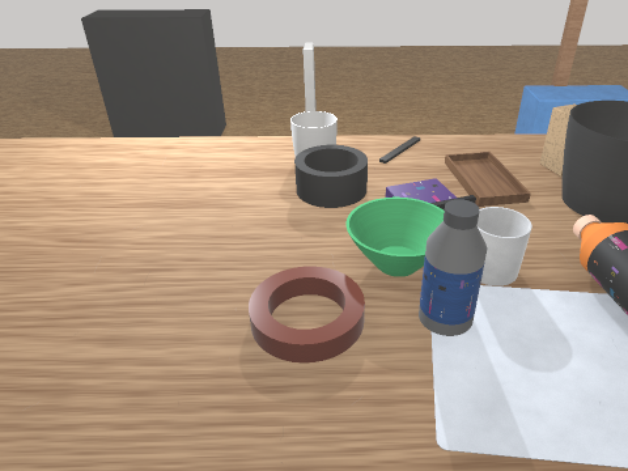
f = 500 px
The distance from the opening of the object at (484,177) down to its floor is 0.011 m.
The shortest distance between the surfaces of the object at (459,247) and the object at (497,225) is 0.043 m.
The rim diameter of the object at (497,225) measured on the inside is 0.058 m.
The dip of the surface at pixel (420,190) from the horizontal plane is 0°.
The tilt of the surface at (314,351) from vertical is 0°.
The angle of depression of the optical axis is 34°.
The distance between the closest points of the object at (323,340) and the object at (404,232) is 0.030 m.
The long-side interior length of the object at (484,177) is 0.134 m.
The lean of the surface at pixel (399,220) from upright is 33°.
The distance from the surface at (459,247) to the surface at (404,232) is 0.166 m.
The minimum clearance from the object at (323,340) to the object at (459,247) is 0.055 m.
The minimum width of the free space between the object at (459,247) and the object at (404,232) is 0.010 m.
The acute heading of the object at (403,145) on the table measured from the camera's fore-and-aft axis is 40°.
